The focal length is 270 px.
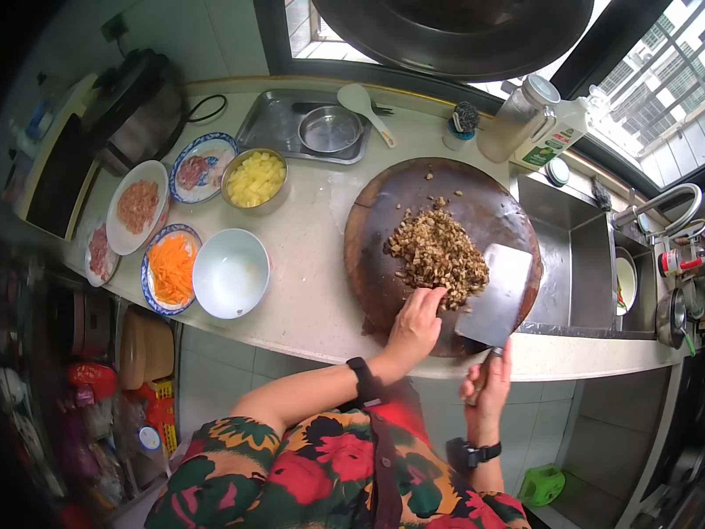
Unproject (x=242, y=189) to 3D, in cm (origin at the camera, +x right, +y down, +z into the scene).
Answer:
(-21.6, -14.3, 47.9)

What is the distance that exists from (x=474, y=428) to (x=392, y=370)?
0.170 m

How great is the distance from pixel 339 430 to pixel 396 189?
0.401m

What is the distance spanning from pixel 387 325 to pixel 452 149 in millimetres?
418

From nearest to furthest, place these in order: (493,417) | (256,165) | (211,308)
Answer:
(493,417) → (211,308) → (256,165)

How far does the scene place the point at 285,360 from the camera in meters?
1.297

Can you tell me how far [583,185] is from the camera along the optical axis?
0.549 meters

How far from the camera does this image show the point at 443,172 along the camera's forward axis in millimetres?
489

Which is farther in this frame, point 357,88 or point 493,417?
point 357,88

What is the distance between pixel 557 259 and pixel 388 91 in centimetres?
72.4

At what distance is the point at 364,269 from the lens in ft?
1.462

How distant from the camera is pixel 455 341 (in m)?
0.444

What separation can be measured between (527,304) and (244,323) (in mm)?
534

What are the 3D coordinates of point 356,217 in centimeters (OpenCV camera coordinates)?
(0.7, -8.1, 46.8)

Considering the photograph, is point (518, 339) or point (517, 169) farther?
point (517, 169)

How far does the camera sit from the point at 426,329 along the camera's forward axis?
1.175ft

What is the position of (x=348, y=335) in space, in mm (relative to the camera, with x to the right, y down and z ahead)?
(-8, 125, 468)

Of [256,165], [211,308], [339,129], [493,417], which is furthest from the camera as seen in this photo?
[339,129]

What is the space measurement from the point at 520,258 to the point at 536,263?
6.5cm

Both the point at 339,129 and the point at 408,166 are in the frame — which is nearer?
the point at 408,166

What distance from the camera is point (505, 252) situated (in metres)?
0.441

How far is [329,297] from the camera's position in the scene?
1.585ft

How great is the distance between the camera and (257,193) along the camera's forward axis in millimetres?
480
